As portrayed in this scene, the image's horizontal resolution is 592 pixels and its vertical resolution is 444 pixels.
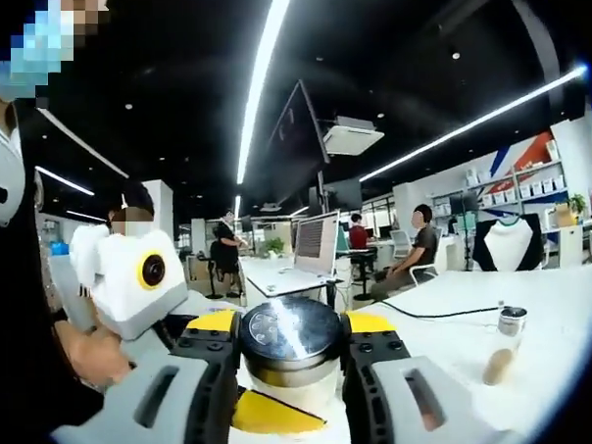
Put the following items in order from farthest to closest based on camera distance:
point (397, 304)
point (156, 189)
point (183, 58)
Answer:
point (156, 189) → point (183, 58) → point (397, 304)

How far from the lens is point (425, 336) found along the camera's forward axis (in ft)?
1.258

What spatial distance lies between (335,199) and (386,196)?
4.717 meters

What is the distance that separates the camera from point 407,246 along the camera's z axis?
10.841ft

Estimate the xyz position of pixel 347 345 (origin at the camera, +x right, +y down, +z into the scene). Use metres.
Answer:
(0.023, 0.054, 0.077)

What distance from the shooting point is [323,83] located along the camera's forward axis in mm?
2315

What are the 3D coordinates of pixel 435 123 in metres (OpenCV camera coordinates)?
(2.700, -1.885, 2.963)

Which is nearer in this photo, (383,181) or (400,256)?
(400,256)

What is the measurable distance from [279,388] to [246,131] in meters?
3.036

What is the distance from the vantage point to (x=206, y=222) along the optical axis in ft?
18.438

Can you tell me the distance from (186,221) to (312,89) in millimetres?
4927

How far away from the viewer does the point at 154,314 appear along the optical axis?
0.109 metres

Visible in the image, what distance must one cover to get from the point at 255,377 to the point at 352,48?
2683 mm

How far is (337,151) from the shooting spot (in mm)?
3550

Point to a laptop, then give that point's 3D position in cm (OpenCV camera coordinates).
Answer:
(308, 255), at (5.5, 14.9, 91.9)

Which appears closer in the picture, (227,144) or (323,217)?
(323,217)

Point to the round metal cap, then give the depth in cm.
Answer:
[291, 336], 9.1 cm

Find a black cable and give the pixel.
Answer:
(435, 316)

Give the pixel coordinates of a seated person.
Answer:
[416, 255]

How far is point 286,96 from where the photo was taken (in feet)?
8.388

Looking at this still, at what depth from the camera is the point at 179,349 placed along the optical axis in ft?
0.196
